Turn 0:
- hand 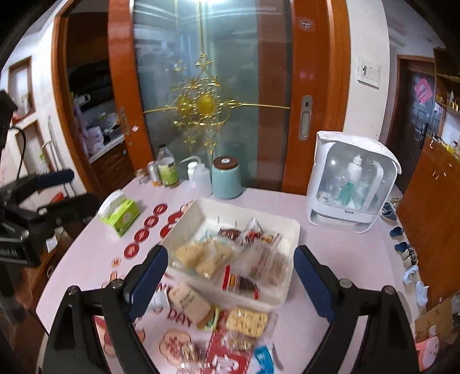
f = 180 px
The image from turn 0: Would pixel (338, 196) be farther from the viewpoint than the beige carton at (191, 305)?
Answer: Yes.
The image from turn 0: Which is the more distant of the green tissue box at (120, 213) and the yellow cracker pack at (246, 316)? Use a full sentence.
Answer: When the green tissue box at (120, 213) and the yellow cracker pack at (246, 316) are compared by camera distance, the farther is the green tissue box.
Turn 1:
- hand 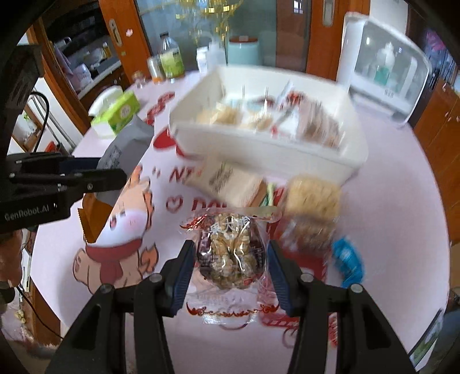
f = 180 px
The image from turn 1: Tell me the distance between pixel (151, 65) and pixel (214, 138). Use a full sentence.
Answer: Pixel (151, 65) and pixel (214, 138) are 510 mm apart.
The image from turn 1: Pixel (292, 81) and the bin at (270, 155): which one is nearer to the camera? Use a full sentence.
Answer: Weighing pixel (292, 81) against the bin at (270, 155) for camera distance, the nearer is the bin at (270, 155).
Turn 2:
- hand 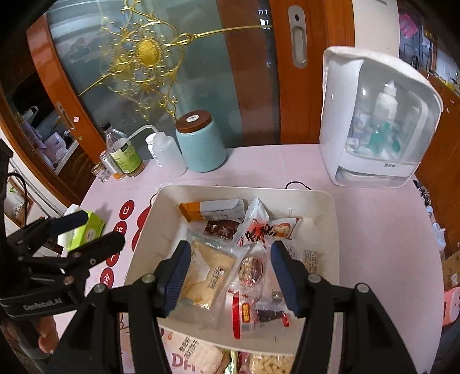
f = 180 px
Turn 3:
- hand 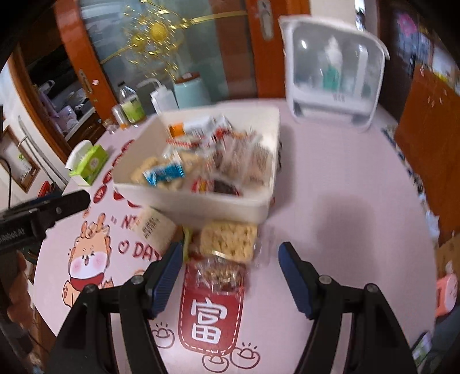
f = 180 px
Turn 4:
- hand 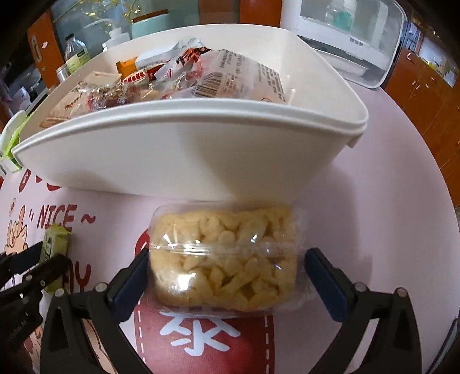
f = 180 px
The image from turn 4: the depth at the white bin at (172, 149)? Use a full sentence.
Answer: The white bin at (172, 149) lies at roughly 69 mm from the camera.
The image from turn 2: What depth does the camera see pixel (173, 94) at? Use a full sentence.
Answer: The camera is separated from pixel (173, 94) by 396 mm.
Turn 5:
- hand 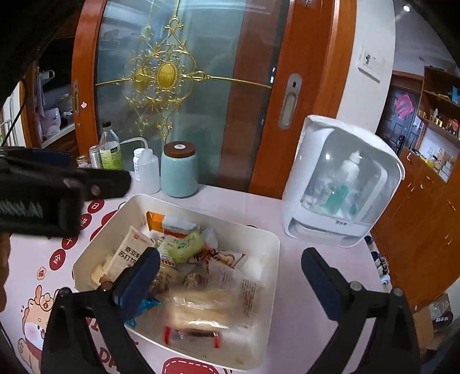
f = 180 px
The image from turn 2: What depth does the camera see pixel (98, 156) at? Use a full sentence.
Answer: The distance between the camera and pixel (98, 156) comes out to 564 mm.
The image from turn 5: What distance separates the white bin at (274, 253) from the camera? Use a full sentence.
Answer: The z-distance from the camera to the white bin at (274, 253) is 299 mm.
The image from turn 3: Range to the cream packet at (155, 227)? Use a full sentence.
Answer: The distance from the camera to the cream packet at (155, 227) is 288 mm.
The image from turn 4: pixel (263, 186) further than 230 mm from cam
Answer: No.
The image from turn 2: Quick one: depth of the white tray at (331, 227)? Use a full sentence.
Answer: Measured from the camera, the white tray at (331, 227) is 238 mm away.
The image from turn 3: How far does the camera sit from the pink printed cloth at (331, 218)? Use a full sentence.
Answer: The z-distance from the camera to the pink printed cloth at (331, 218) is 269 mm.
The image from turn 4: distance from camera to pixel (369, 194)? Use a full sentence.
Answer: Looking through the camera, pixel (369, 194) is about 133 mm away.
